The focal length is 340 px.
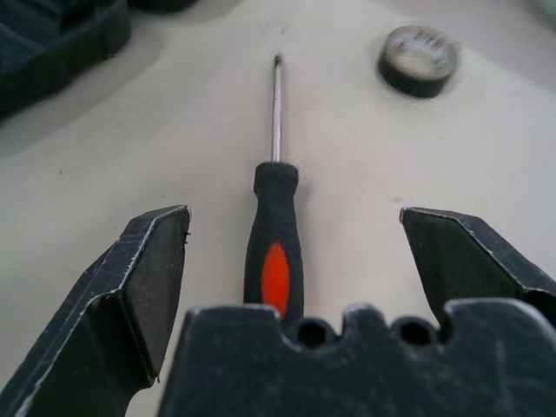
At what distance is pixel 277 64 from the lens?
0.227 meters

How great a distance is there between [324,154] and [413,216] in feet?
0.334

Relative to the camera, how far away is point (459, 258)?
76 millimetres

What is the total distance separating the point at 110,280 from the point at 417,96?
9.00 inches

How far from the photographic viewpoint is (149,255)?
0.228 feet

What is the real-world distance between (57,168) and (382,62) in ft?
0.680

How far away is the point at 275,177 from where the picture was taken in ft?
0.545

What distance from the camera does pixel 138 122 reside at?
7.40 inches

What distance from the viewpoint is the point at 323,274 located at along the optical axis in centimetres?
15.8

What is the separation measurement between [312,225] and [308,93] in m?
0.094

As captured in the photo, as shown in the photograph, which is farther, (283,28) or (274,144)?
(283,28)

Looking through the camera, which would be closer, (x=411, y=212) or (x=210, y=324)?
(x=210, y=324)

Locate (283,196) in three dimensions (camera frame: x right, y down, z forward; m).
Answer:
(0.004, -0.003, 0.161)

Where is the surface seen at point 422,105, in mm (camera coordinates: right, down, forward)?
(98, -65, 228)

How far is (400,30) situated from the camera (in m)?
0.244

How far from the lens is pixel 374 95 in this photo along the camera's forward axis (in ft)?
0.743

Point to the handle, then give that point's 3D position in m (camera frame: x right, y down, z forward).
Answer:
(277, 252), at (0.001, 0.020, 0.143)

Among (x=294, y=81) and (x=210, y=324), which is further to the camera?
(x=294, y=81)
